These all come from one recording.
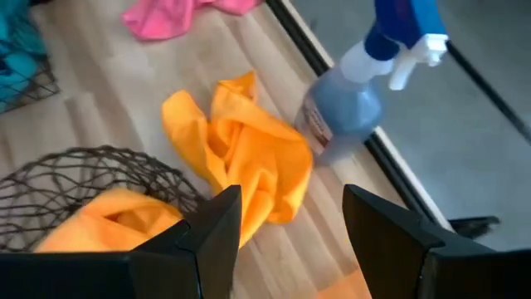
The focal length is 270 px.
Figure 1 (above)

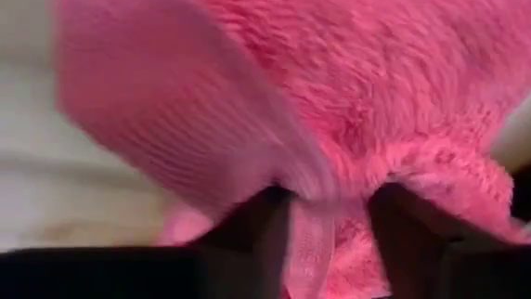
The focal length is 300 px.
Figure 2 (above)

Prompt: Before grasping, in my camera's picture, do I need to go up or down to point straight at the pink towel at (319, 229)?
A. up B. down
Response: B

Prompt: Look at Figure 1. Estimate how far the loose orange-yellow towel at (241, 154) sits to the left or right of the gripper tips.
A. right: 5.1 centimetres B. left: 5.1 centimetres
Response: B

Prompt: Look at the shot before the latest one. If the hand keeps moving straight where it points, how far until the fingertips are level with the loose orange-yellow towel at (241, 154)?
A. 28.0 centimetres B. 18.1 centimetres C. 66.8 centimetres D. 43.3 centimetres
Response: A

